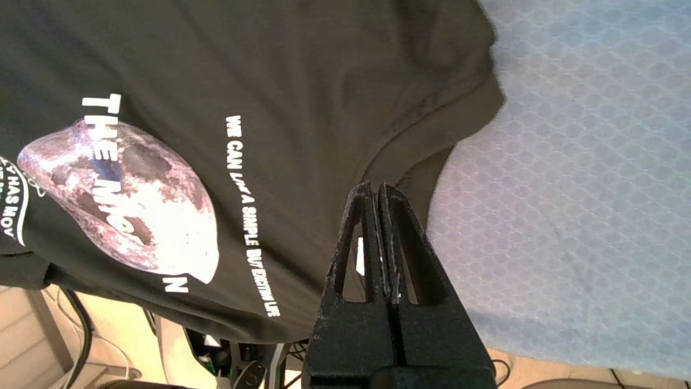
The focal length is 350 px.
What is the true 3D distance from the sleeve hem near x=410, y=157 to the surface at x=100, y=290? I need it in mm. Format: JSON
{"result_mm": 286}

Give me the range from the camera to the surface at x=100, y=290. I need it in mm. Format: JSON
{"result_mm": 293}

how far is the surface at x=343, y=361 from the surface at x=439, y=61 in real life
I need it in mm. Format: JSON
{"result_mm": 124}

Is the camera more than 400 mm away from the sleeve hem near x=410, y=157? Format: JSON
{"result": false}

What is the depth value of the surface at x=439, y=61? I need it in mm. Format: JSON
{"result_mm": 147}

What's the distance from my viewpoint to the surface at x=449, y=355? I need it in mm. Format: JSON
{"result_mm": 72}

Give me the range from the camera to the surface at x=611, y=260. I need it in mm. Format: JSON
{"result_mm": 180}

